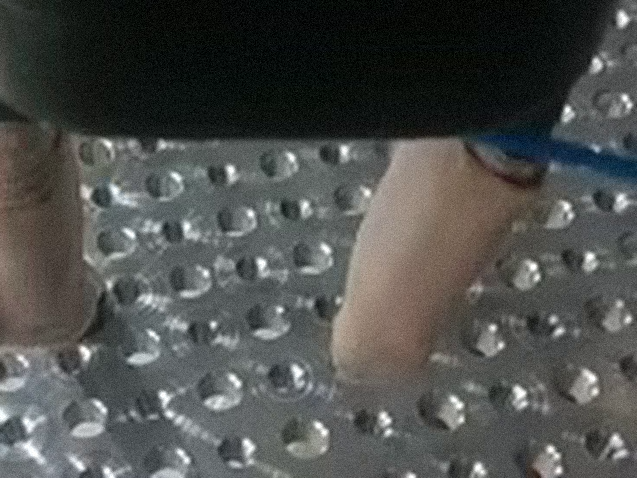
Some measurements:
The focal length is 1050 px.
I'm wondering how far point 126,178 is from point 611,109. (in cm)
12
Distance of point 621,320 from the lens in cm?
24
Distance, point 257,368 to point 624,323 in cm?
8
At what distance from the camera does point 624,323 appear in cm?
24
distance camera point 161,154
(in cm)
25
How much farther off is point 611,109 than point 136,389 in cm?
6
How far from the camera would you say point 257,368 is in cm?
22
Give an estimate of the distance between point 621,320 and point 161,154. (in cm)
11
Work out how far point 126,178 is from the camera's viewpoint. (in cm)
25
